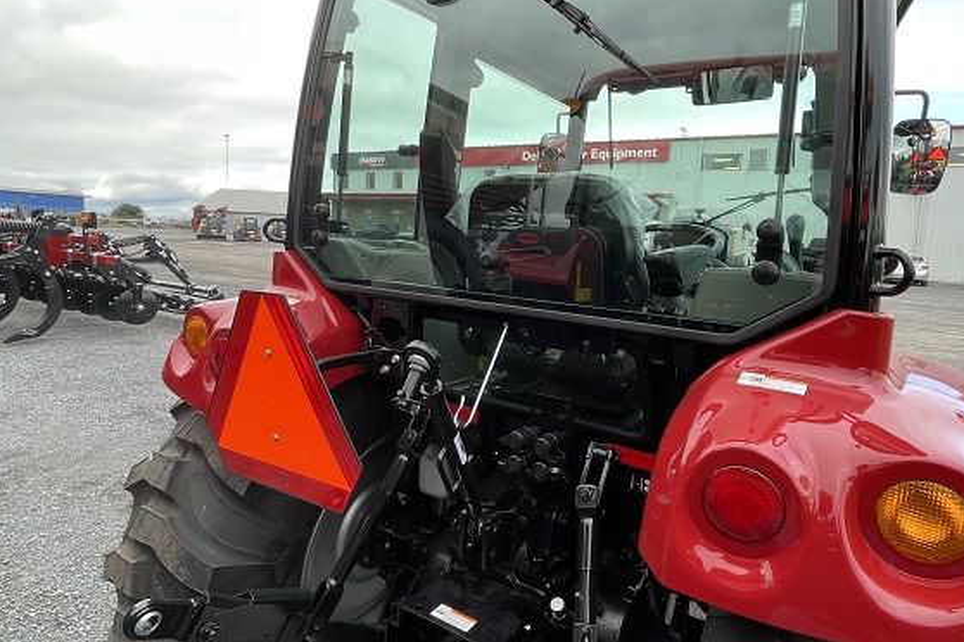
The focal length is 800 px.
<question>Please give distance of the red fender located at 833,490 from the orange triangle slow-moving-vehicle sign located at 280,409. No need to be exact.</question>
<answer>0.8 m</answer>
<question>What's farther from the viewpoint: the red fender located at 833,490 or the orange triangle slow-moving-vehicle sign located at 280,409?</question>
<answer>The orange triangle slow-moving-vehicle sign</answer>
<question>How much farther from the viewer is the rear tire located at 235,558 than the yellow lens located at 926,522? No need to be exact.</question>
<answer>0.4 m</answer>
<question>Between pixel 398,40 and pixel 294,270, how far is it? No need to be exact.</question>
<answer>0.5 m</answer>
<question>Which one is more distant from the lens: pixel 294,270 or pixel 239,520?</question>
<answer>Pixel 294,270</answer>
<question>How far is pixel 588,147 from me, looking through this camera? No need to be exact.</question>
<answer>1.4 m</answer>
